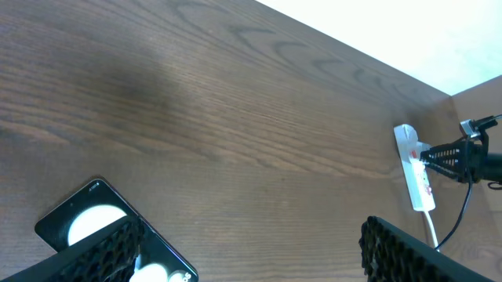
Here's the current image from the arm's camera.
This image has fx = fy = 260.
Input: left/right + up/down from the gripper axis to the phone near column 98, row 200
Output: left: 16.3 cm, down: 10.1 cm
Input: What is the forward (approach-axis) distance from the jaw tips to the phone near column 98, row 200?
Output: ~14.1 cm
